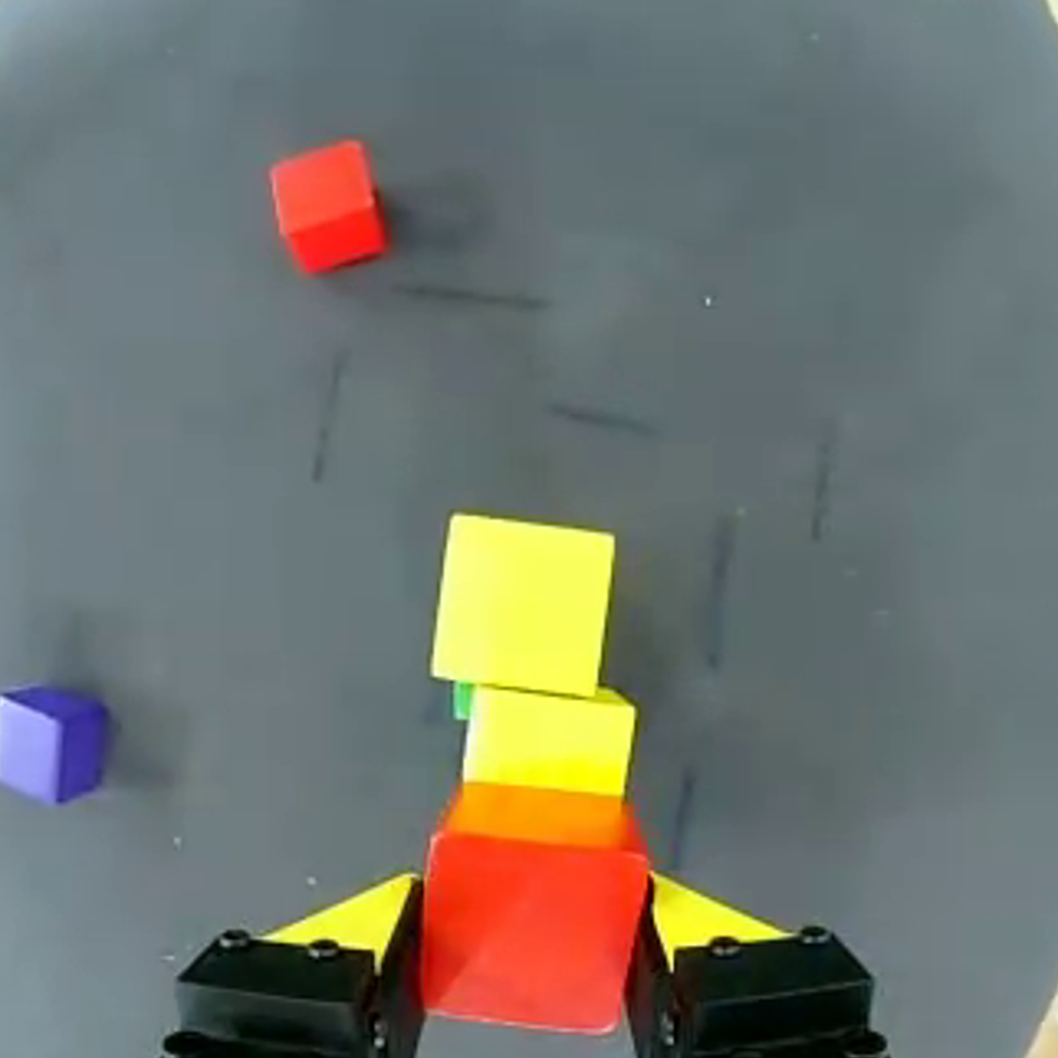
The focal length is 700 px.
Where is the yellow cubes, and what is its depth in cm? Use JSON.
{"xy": [524, 606], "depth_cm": 12.4}
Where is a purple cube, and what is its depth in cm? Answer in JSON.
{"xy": [54, 740], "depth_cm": 17.4}
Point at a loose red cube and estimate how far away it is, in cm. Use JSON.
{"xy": [326, 205], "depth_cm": 17.5}
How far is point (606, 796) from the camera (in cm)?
11.9
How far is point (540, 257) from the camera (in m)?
0.206
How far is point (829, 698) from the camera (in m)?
0.214
